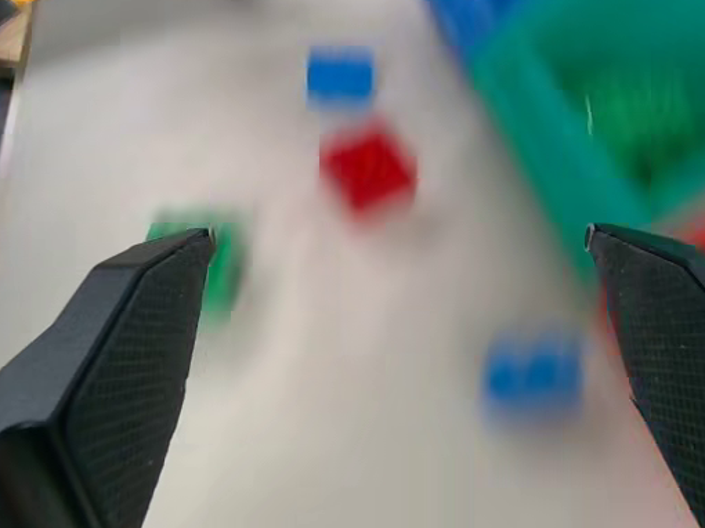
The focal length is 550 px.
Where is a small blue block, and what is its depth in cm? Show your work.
Location: (337, 72)
Edge pixels: (307, 77), (372, 77)
Apparent size = 372 − 307 = 65 px
Physical size ≈ 3.6 cm
Depth = focal length × physical size / apparent size = 550 × 3.6 / 65 = 30.5 cm
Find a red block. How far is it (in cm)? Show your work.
Location: (365, 162)
Edge pixels: (330, 181), (408, 156)
Apparent size = √((408 − 330)² + (181 − 156)²) = 82 px
Physical size ≈ 3.6 cm
Depth = focal length × physical size / apparent size = 550 × 3.6 / 82 = 24.1 cm
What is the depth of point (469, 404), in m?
0.19
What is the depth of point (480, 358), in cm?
19.8
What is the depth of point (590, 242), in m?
0.11
